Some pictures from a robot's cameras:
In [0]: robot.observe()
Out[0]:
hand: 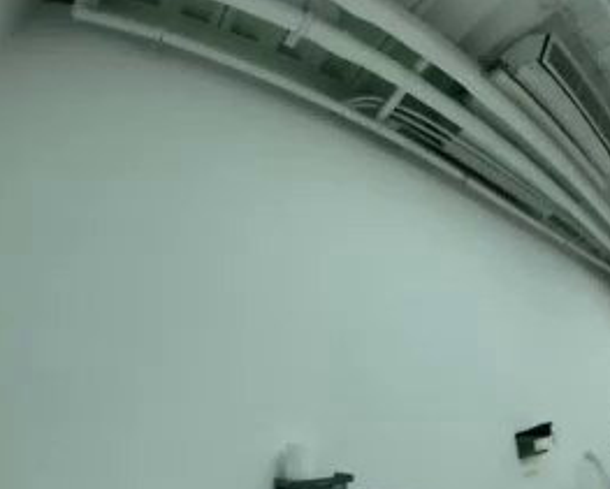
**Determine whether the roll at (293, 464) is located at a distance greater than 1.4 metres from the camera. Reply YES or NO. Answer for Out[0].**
NO

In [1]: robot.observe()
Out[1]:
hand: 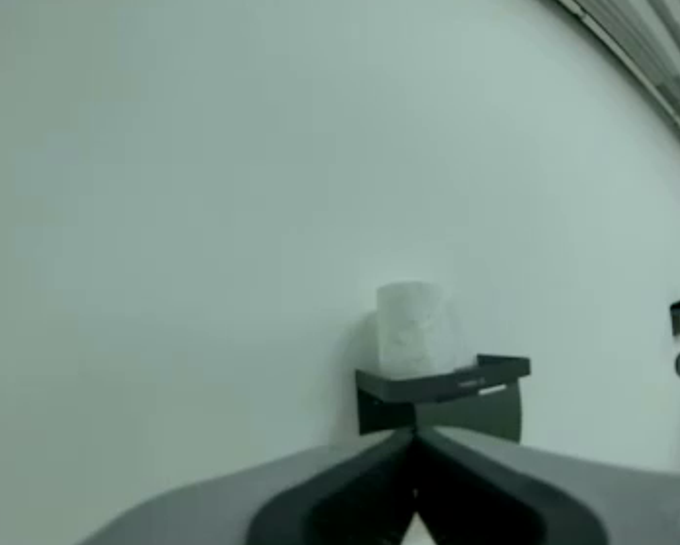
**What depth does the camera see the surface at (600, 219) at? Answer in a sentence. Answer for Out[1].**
The range from the camera to the surface at (600, 219) is 0.59 metres.

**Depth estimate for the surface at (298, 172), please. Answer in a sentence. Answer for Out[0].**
The z-distance from the camera to the surface at (298, 172) is 1.43 metres.

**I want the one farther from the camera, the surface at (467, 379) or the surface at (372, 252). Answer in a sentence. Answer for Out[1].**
Of the surface at (467, 379) and the surface at (372, 252), the more remote from the camera is the surface at (372, 252).

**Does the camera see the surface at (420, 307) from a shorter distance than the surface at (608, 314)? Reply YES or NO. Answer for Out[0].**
YES

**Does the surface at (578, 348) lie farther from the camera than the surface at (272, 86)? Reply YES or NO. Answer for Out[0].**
YES

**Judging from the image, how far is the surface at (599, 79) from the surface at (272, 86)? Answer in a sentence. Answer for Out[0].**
The segment joining the surface at (599, 79) and the surface at (272, 86) has a length of 1.85 metres.

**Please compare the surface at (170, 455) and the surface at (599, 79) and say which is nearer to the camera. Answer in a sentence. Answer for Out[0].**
Between the surface at (599, 79) and the surface at (170, 455), the nearer to the camera turns out to be the surface at (170, 455).

